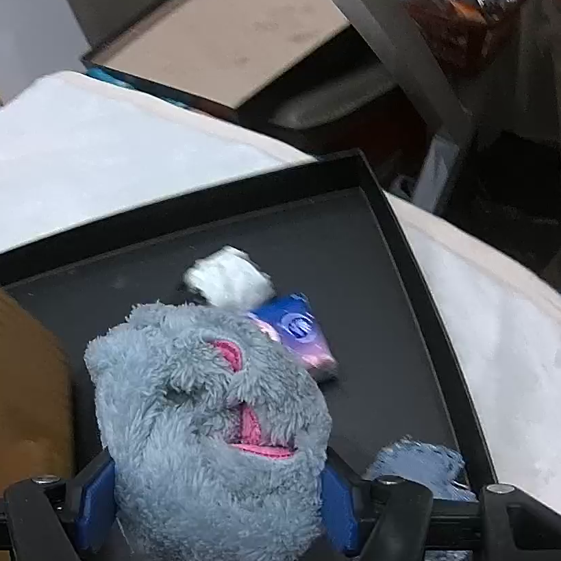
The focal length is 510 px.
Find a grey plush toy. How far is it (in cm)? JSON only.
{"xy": [213, 422], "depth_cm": 13.1}
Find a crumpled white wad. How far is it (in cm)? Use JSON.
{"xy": [226, 279], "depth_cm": 28.7}
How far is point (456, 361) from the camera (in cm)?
22.3
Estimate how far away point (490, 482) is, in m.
0.191
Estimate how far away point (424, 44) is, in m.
0.408
